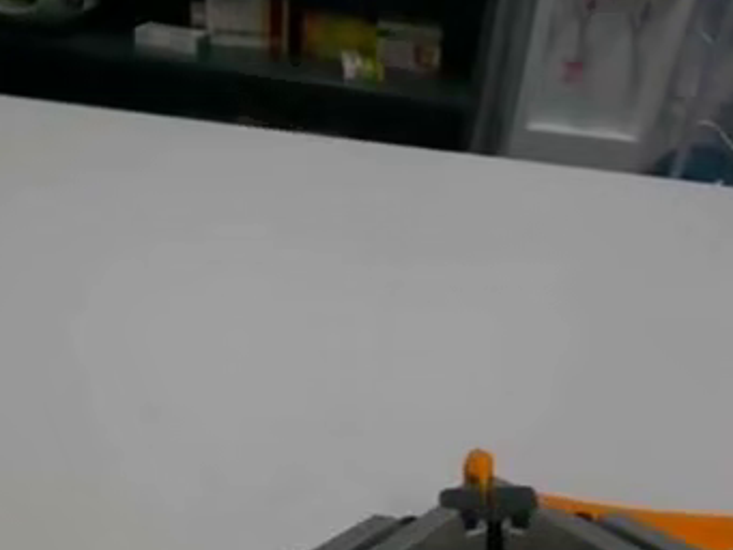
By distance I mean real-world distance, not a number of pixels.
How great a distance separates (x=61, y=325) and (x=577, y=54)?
1.278m

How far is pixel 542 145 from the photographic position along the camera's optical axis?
1460 millimetres

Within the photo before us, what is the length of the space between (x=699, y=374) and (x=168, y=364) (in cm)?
22.3

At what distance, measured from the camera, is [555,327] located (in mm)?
318

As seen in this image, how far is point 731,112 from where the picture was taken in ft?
5.720

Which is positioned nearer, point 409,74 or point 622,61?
point 622,61

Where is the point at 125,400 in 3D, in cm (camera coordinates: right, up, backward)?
(-8.6, -4.6, -26.4)

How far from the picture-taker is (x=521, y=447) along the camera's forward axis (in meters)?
0.255

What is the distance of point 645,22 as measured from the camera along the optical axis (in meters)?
1.323

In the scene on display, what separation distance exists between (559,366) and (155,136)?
284 mm

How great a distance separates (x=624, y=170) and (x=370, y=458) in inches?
53.88

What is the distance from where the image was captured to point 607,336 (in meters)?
0.316

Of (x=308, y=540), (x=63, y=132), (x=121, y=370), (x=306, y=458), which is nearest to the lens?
(x=308, y=540)

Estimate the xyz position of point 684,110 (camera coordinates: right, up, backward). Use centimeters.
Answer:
(79.9, 41.3, -173.3)

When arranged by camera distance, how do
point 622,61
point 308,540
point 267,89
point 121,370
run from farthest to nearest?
point 267,89 → point 622,61 → point 121,370 → point 308,540

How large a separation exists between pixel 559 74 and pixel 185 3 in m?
0.879

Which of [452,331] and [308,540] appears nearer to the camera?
[308,540]

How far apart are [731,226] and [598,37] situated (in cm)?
104.6

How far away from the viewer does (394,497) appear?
23.3 centimetres

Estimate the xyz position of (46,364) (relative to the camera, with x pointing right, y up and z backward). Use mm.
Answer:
(-118, -34, -276)

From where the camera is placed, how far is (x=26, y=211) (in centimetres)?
36.4

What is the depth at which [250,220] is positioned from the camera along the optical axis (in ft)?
1.233

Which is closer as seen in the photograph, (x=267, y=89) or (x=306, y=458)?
(x=306, y=458)
